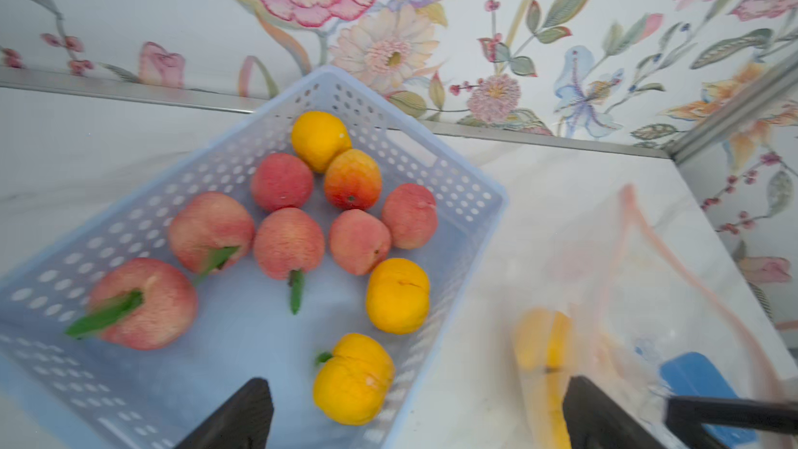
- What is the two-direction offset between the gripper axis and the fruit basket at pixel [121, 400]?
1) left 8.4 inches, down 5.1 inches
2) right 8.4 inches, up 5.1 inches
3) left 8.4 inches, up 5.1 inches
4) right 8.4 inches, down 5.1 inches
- 1)
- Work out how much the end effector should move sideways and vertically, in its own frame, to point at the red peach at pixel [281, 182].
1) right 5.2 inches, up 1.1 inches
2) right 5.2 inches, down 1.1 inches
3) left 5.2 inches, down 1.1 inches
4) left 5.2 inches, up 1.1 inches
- 3)
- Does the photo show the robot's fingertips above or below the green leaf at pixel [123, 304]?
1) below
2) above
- 1)
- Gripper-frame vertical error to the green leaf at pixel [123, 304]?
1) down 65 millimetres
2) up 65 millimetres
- 1)
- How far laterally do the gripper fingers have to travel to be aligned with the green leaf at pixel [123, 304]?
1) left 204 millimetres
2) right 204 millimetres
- 1)
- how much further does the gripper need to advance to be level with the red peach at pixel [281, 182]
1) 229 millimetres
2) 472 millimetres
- 1)
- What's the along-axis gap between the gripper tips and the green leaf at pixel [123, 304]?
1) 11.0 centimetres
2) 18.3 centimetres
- 1)
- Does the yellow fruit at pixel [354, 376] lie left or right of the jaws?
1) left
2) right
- 1)
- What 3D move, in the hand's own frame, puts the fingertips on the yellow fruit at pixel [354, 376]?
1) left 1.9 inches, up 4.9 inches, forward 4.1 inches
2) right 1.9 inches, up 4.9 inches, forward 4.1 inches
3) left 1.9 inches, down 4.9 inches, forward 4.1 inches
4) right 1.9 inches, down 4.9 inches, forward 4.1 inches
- 3)
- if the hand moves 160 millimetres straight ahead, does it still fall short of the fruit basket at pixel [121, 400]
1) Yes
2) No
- 2)
